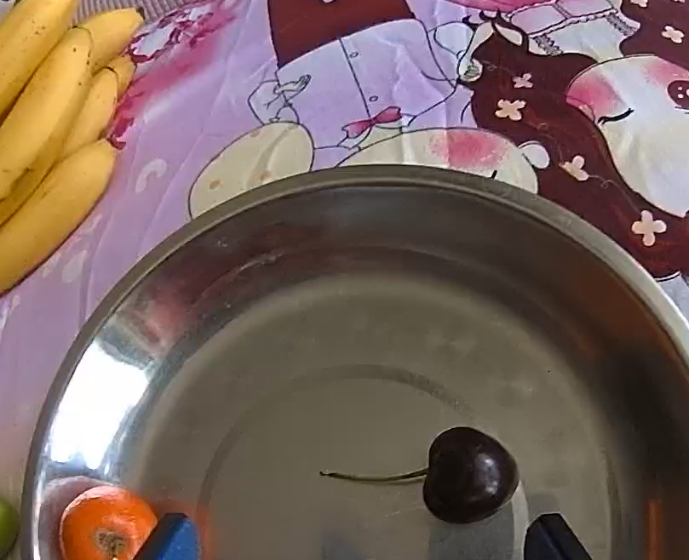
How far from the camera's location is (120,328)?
0.180m

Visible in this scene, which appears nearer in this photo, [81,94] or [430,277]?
[430,277]

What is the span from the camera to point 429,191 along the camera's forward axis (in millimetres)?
164

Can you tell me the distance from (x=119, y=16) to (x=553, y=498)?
326 mm

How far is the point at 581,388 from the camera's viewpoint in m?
0.148

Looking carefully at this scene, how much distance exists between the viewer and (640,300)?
128 millimetres

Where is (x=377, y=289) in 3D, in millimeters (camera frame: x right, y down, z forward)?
(12, 3, 184)

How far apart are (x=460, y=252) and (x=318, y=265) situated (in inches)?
2.01

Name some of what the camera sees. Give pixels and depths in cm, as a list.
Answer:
- dark cherry [469, 474]: 13.2 cm
- tangerine [106, 534]: 14.1 cm
- steel bowl [672, 340]: 12.0 cm

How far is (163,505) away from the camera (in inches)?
6.68

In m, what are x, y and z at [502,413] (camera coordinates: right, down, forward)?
(0.050, 0.041, 0.155)

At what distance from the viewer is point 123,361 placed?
182 mm

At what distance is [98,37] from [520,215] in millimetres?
251

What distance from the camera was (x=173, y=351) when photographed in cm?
18.9

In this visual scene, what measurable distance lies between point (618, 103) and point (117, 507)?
246 millimetres

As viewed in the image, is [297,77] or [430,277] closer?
[430,277]

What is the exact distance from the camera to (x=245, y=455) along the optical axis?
0.564 ft

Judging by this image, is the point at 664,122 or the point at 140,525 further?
the point at 664,122
